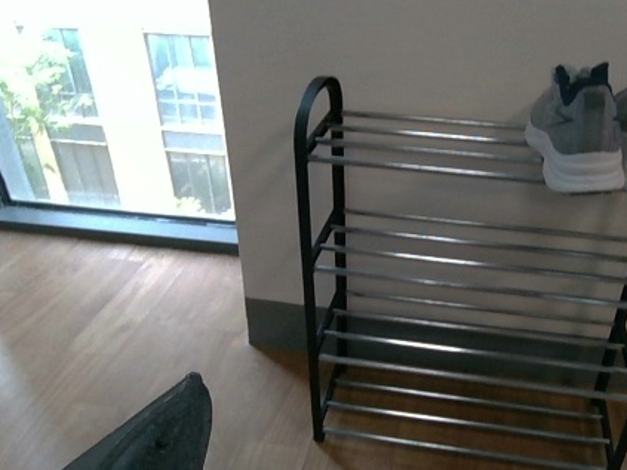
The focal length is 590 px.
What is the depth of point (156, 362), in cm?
108.0
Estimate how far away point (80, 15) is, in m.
1.289
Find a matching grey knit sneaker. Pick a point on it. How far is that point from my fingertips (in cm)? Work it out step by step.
Where the fingertips would meet: at (443, 394), depth: about 10.2 cm
Matching grey knit sneaker: at (572, 129), depth: about 59.9 cm
Forward = object depth - fingertip depth = 59.9 - 10.2 = 49.7 cm
Right of the fingertips: about 17.6 cm
Down from the fingertips: about -16.4 cm
Total distance = sqrt(forward^2 + right^2 + down^2) = sqrt(49.7^2 + 17.6^2 + (-16.4)^2) = 55.2 cm
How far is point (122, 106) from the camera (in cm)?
139.8
